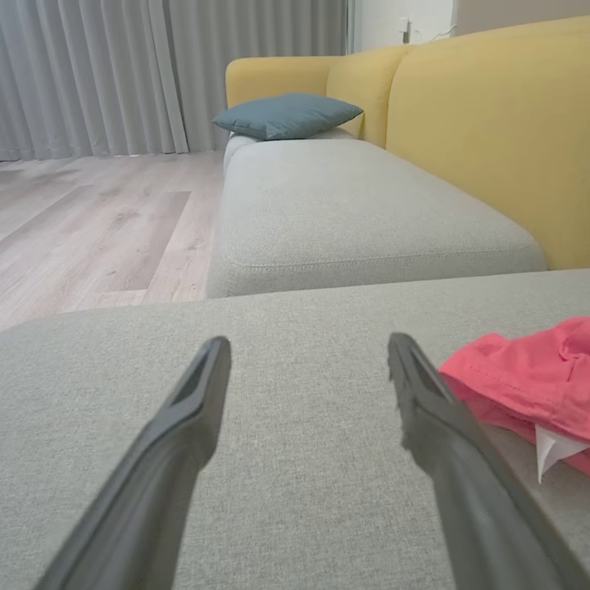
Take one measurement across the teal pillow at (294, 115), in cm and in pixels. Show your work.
Physical span ~ 64.9 cm
Edge pixels: (214, 119), (360, 113)
Span in the image = sqrt((360 - 214)**2 + (119 - 113)**2) = 146 px
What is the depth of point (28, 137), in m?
3.276
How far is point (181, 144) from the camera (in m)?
3.451
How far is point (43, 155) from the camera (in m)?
3.355
